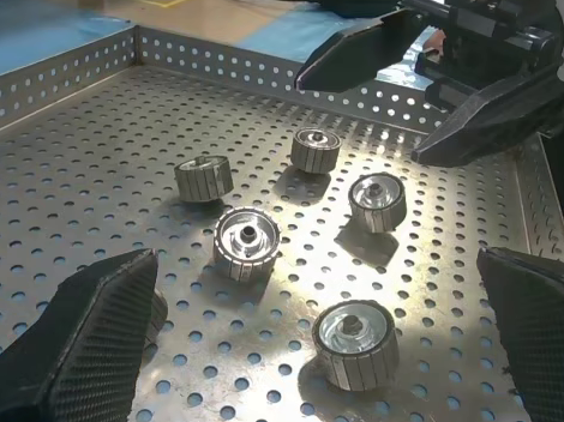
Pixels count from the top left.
The ribbed silver metal roller located at (353, 333) sits 217 millimetres from the camera.
From the lens, the small silver-grey metal roller located at (377, 194) is about 311 millimetres away.
The real width of the ribbed silver metal roller located at (353, 333) is roughly 36 millimetres.
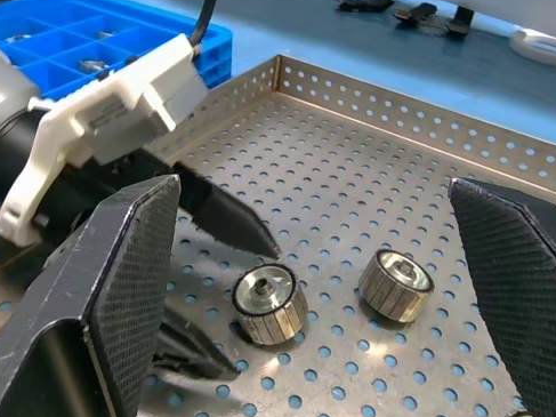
The blue tray located at (47, 30) sits 470 millimetres from the camera.
From the lens, the ribbed silver metal roller located at (268, 298) is about 224 millimetres away.
